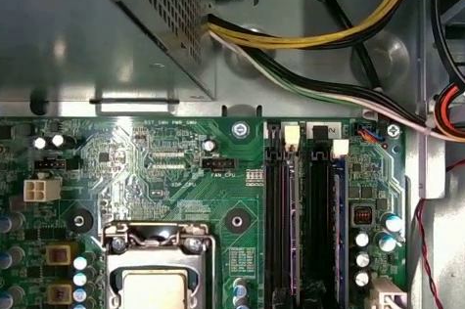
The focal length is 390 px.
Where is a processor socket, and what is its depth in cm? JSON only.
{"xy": [158, 298], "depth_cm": 17.7}
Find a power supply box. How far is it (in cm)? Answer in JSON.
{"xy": [79, 4], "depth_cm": 6.9}
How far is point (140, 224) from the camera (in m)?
0.181
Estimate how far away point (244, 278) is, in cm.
18.2
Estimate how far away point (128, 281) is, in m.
0.177
